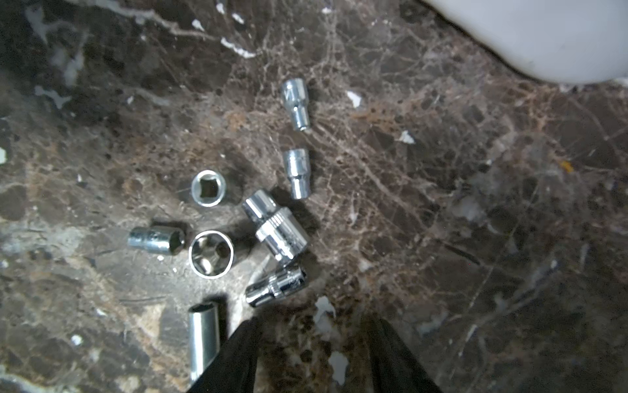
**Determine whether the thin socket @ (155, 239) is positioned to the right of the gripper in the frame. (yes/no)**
No.

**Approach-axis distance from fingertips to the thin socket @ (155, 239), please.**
The approach depth from the fingertips to the thin socket @ (155, 239) is about 0.4 in.

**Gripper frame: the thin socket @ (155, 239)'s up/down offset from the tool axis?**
On the wrist cam picture, the thin socket @ (155, 239) is away from where the fingers aim, vertically, by 1.4 in up.

